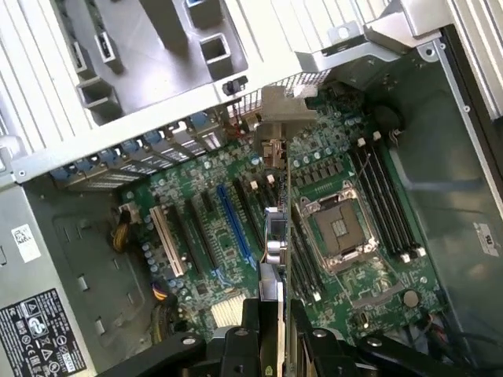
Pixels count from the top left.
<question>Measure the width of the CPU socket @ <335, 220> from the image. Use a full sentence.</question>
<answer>In reality, the CPU socket @ <335, 220> is 7.6 cm wide.</answer>
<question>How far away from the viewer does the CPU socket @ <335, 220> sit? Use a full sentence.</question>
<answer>In camera coordinates, the CPU socket @ <335, 220> has a depth of 37.4 cm.</answer>
